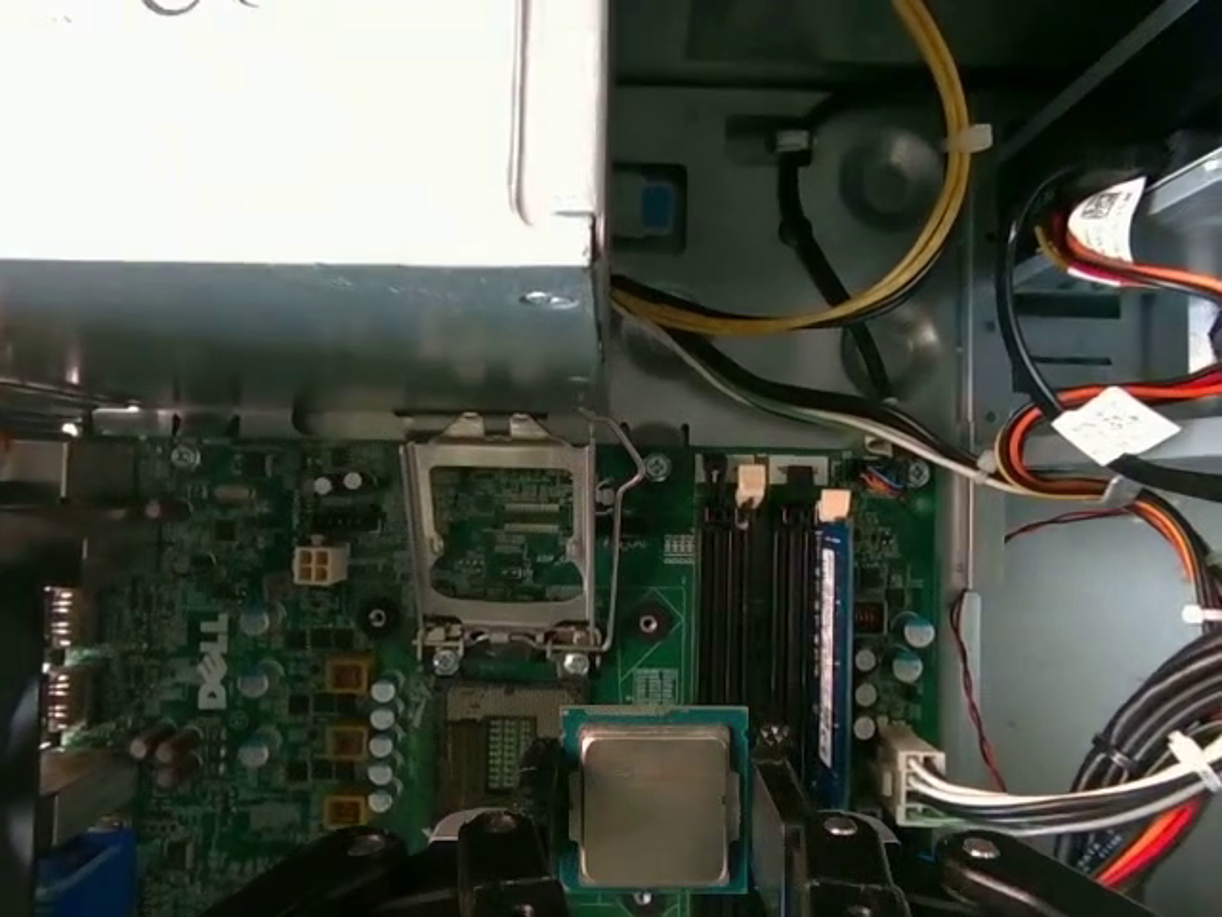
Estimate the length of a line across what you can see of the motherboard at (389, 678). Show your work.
Actual span ~ 23.9 cm
Edge pixels: (67, 678), (934, 678)
Span in the image = 934 - 67 = 867 px
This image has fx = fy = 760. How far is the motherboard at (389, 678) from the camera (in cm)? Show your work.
Distance from the camera = focal length * actual span / span in the image = 760 * 23.9 / 867 = 21.0 cm
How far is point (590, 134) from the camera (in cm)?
7.1
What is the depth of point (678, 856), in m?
0.15
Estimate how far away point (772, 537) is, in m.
0.20
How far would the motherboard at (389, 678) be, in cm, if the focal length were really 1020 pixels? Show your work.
Distance from the camera = focal length * actual span / span in the image = 1020 * 23.9 / 867 = 28.1 cm
